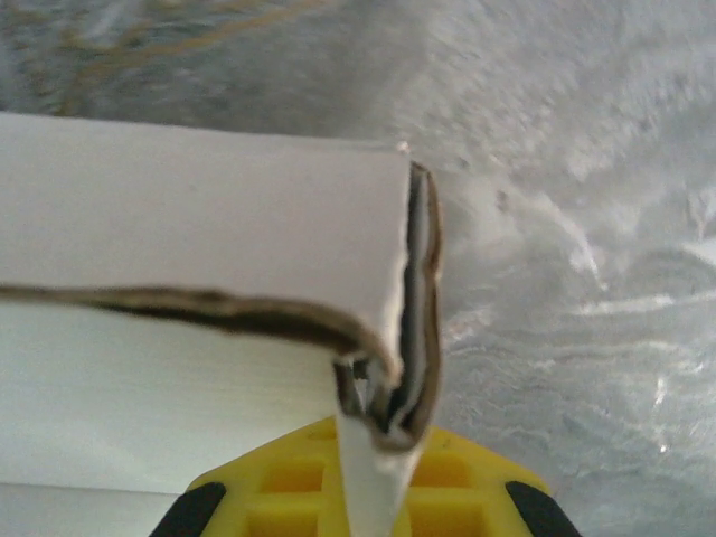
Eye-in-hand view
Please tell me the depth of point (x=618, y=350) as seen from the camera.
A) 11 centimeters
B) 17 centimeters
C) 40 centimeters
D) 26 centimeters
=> A
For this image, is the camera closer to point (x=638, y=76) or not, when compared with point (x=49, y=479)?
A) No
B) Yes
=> B
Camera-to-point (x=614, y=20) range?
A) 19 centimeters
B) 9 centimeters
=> B
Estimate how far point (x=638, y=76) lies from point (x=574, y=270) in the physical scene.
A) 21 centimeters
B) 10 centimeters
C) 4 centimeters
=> C
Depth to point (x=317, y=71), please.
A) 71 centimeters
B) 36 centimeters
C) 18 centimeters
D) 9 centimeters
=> D
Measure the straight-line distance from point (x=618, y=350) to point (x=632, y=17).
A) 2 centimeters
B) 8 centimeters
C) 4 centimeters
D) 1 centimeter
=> B
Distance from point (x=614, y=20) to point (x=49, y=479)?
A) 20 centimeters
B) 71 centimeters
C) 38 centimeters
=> A
